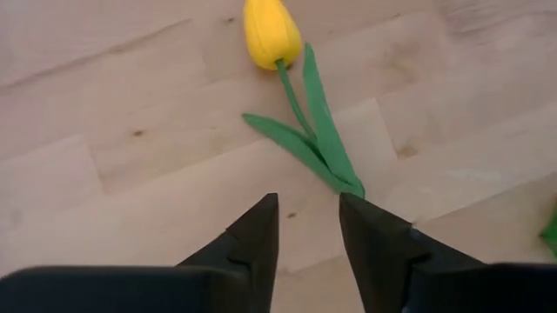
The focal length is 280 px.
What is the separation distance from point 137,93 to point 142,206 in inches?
3.04

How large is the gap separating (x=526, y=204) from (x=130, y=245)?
0.931ft

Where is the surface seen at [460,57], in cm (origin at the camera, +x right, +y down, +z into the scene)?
(12.8, -7.2, 19.9)

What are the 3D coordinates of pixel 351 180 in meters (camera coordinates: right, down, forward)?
(0.048, 0.015, 0.193)

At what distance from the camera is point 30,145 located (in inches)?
7.41

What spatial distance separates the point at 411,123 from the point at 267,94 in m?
0.10

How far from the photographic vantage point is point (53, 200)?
0.19 meters

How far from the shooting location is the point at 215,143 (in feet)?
0.63

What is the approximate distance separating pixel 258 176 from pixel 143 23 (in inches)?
5.12

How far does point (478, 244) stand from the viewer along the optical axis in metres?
0.20

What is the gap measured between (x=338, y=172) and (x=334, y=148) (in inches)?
0.66

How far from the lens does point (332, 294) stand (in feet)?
0.65

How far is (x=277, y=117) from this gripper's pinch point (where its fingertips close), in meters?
0.10

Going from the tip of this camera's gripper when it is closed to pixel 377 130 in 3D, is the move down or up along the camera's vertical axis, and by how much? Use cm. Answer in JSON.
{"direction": "up", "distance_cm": 3.9}

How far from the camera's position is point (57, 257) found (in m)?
0.19

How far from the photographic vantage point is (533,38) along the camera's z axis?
200 millimetres

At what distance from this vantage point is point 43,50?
0.614ft

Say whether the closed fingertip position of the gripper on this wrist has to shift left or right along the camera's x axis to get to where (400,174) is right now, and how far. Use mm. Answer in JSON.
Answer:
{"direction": "right", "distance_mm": 75}

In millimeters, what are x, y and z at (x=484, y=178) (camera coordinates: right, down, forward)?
(147, 14, 201)

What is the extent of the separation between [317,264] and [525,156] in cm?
17.0

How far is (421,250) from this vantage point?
0.06 metres

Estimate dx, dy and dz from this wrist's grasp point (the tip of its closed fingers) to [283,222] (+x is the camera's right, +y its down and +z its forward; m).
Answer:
(-0.008, 0.025, 0.087)
